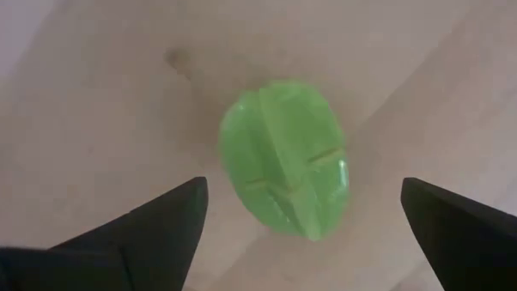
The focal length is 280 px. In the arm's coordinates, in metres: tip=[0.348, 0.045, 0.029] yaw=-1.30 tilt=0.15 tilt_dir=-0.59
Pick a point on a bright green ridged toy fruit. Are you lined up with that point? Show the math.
Bright green ridged toy fruit: at (282, 135)
Where the gripper would land: (299, 193)
Gap right in the image: about -0.007 m
Gap up in the image: about 0.023 m
Image right, in the arm's axes = (cos(yaw), sin(yaw)) = (cos(-1.30), sin(-1.30)) = (0.267, -0.964)
Image up, in the arm's axes = (-sin(yaw), cos(yaw)) = (0.964, 0.267)
Move = gap right * image right + gap up * image up = -0.007 * (0.267, -0.964) + 0.023 * (0.964, 0.267) = (0.020, 0.013) m
Goal = tip + move = (0.348, 0.045) + (0.020, 0.013) = (0.368, 0.058) m
Distance to move = sqrt(0.020^2 + 0.013^2) = 0.024 m
Lined up (within 0.02 m)? 0.024 >= 0.02, so no
